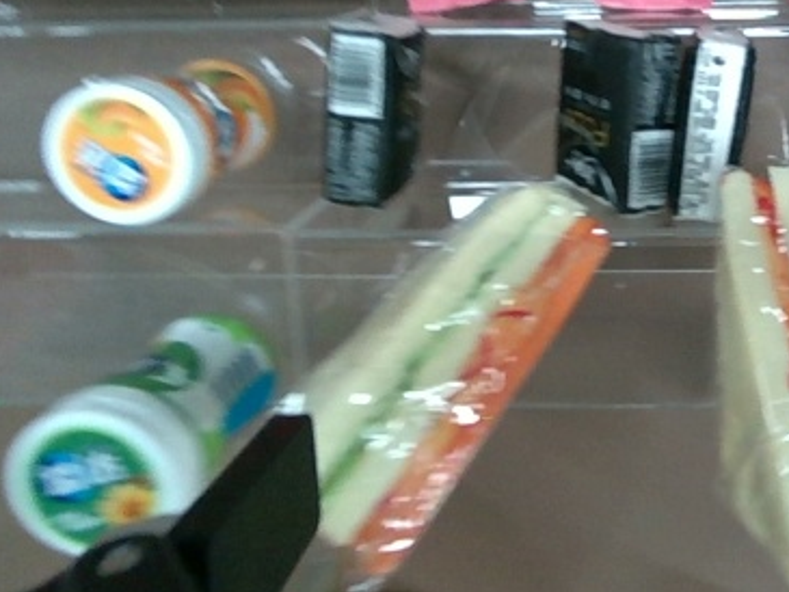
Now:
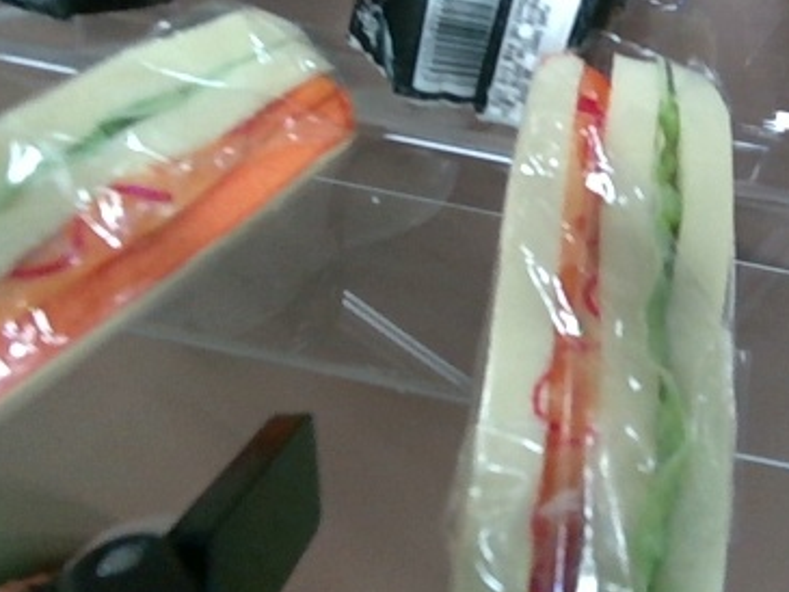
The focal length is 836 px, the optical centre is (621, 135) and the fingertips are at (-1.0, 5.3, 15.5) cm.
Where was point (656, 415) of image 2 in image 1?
out of view
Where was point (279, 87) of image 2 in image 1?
[563, 229]
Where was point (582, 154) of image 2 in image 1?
[772, 235]
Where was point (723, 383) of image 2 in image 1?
out of view
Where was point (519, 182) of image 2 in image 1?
[737, 259]
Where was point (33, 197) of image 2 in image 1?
[457, 330]
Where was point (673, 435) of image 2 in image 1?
out of view
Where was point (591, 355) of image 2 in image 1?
out of view
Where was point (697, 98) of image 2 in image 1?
out of view
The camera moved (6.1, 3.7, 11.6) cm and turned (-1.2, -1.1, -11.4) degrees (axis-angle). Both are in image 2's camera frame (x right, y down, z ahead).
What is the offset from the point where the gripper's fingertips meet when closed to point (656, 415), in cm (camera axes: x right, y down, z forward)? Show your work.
Match in image 1: out of view, so can't triangulate
Depth by eye ≈ 16.0 cm
Right of the camera = (x - centre x) * depth / focal length = (656 - 621) * 16.0 / 836 = 0.7 cm
Down from the camera = (y - centre y) * depth / focal length = (415 - 135) * 16.0 / 836 = 5.4 cm
From the fingertips = (right, down, depth) - fingertips = (0.7, 5.4, 16.0) - (-1.0, 5.3, 15.5) = (1.7, 0.1, 0.5) cm
Would the fingertips close on that exact spot? maybe
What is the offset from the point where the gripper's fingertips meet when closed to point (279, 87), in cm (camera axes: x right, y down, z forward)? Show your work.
Match in image 1: (563, 229)
Lens distortion: small
Without the rotation = (563, 229) rotated by (1.2, 1.1, 11.4) degrees = (563, 200)
Shift in x = 563 - 279 = 284 px
Pixels from centre = 563 - 621 = -58 px
Depth = (focal length * move right - pixels from centre * move ahead) / shift = (836 * 6.1 - (-58) * 11.6) / 284 = (5099.6 - (-672.8)) / 284 = 5772.4 / 284 = 20.3 cm
Right of the camera = (x - centre x) * depth / focal length = (279 - 621) * 20.3 / 836 = -8.3 cm
Down from the camera = (y - centre y) * depth / focal length = (87 - 135) * 20.3 / 836 = -1.2 cm
From the fingertips = (right, down, depth) - fingertips = (-8.3, -1.2, 20.3) - (-1.0, 5.3, 15.5) = (-7.3, -6.5, 4.8) cm
Would the fingertips close on that exact spot? no
